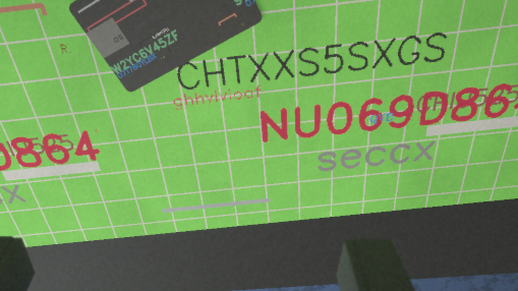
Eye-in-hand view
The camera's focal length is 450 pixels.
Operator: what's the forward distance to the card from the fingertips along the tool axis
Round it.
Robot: 0.17 m
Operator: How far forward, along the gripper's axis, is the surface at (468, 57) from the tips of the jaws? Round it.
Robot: 0.17 m
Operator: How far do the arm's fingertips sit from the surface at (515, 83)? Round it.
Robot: 0.25 m
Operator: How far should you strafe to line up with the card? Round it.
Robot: left: 0.02 m
